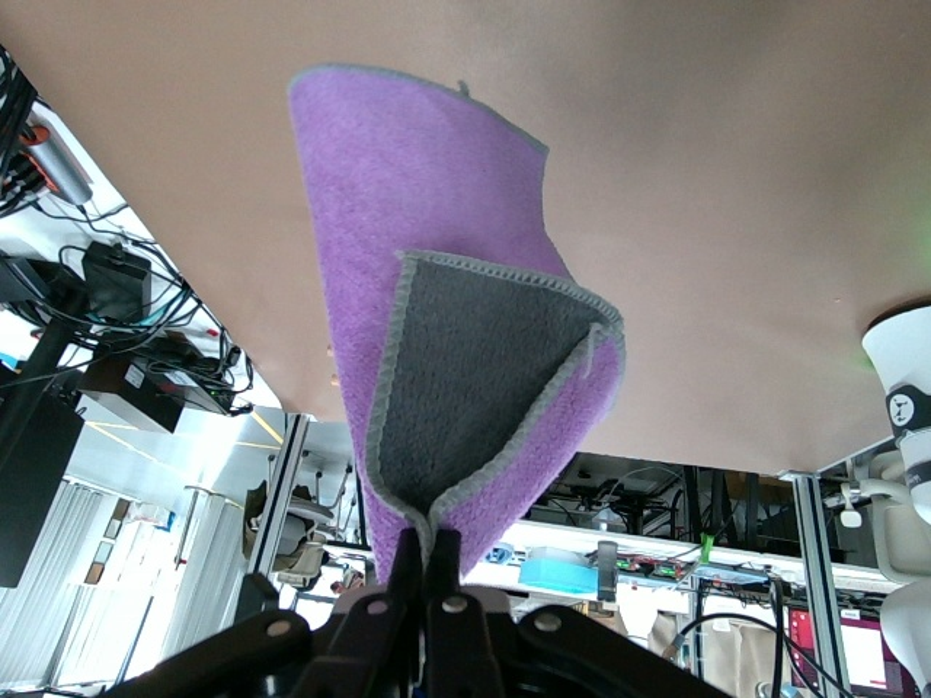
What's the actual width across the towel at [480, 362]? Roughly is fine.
9 cm
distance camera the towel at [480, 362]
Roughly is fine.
18 cm
